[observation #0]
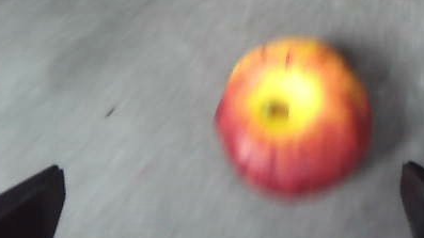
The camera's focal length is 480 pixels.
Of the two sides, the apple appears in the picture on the right.
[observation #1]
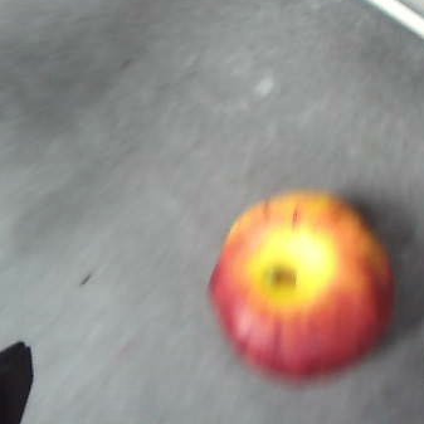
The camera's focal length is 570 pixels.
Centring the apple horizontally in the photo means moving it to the left.
